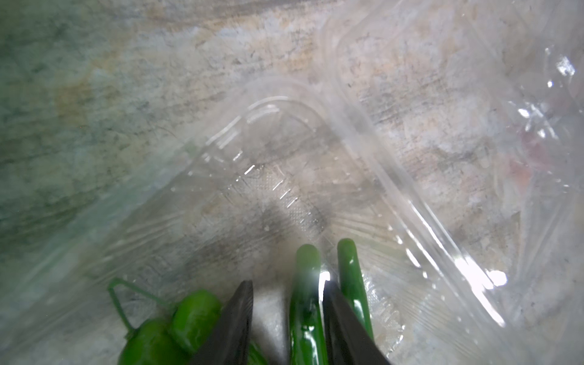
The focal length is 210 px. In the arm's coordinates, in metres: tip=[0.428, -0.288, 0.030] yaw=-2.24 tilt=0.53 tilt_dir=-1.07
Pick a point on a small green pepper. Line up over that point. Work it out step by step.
Small green pepper: at (307, 333)
Going straight down, the gripper lands at: (282, 277)
Offset right in the image ~ 0.006 m
Offset up in the image ~ -0.014 m
Image right, in the arm's axes = (cos(yaw), sin(yaw)) = (cos(-2.24), sin(-2.24)) = (-0.620, -0.784)
Image up, in the arm's axes = (-sin(yaw), cos(yaw)) = (0.784, -0.620)
Move = offset right * image right + offset up * image up = 0.006 * (-0.620, -0.784) + (-0.014) * (0.784, -0.620) = (-0.015, 0.004) m
New position = tip + move = (0.428, -0.288) + (-0.015, 0.004) = (0.413, -0.284) m
Distance to move = sqrt((-0.015)**2 + 0.004**2) = 0.016 m
Lined up to begin with (within 0.02 m)? 0.016 < 0.02, so yes
